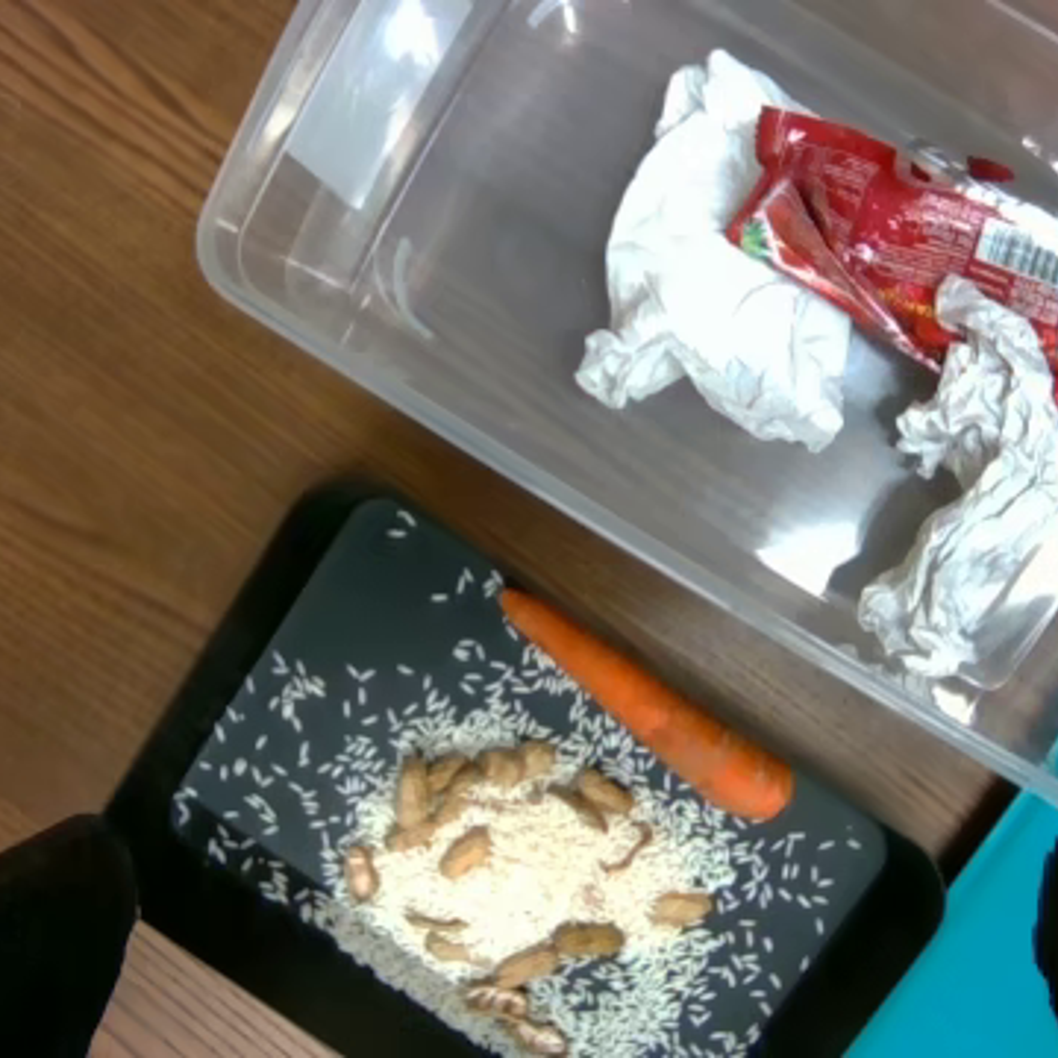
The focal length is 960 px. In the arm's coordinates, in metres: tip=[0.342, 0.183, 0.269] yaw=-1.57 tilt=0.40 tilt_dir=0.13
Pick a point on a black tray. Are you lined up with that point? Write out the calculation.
Black tray: pixel (360, 548)
Going straight down, the gripper lands at: (623, 580)
Error right in the picture ~ -0.103 m
Error up in the picture ~ 0.011 m
Picture right, in the arm's axes = (cos(yaw), sin(yaw)) = (cos(-1.57), sin(-1.57)) = (0.001, -1.000)
Picture up, in the arm's axes = (-sin(yaw), cos(yaw)) = (1.000, 0.001)
Move = error right * picture right + error up * picture up = -0.103 * (0.001, -1.000) + 0.011 * (1.000, 0.001) = (0.011, 0.103) m
Goal = tip + move = (0.342, 0.183) + (0.011, 0.103) = (0.353, 0.286) m
Length of the move = sqrt(0.011**2 + 0.103**2) = 0.104 m
Lined up (within 0.02 m)? 0.104 >= 0.02, so no
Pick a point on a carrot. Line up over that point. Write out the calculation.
Carrot: pixel (724, 765)
Going straight down, the gripper lands at: (623, 580)
Error right in the picture ~ 0.037 m
Error up in the picture ~ -0.063 m
Picture right, in the arm's axes = (cos(yaw), sin(yaw)) = (cos(-1.57), sin(-1.57)) = (0.001, -1.000)
Picture up, in the arm's axes = (-sin(yaw), cos(yaw)) = (1.000, 0.001)
Move = error right * picture right + error up * picture up = 0.037 * (0.001, -1.000) + (-0.063) * (1.000, 0.001) = (-0.063, -0.037) m
Goal = tip + move = (0.342, 0.183) + (-0.063, -0.037) = (0.279, 0.146) m
Length of the move = sqrt((-0.063)**2 + (-0.037)**2) = 0.073 m
Lined up already (within 0.02 m)? 0.073 >= 0.02, so no
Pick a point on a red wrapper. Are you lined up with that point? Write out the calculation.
Red wrapper: pixel (874, 221)
Going straight down, the gripper lands at: (623, 580)
Error right in the picture ~ 0.080 m
Error up in the picture ~ 0.124 m
Picture right, in the arm's axes = (cos(yaw), sin(yaw)) = (cos(-1.57), sin(-1.57)) = (0.001, -1.000)
Picture up, in the arm's axes = (-sin(yaw), cos(yaw)) = (1.000, 0.001)
Move = error right * picture right + error up * picture up = 0.080 * (0.001, -1.000) + 0.124 * (1.000, 0.001) = (0.124, -0.080) m
Goal = tip + move = (0.342, 0.183) + (0.124, -0.080) = (0.466, 0.103) m
Length of the move = sqrt(0.124**2 + (-0.080)**2) = 0.148 m
Lined up (within 0.02 m)? 0.148 >= 0.02, so no
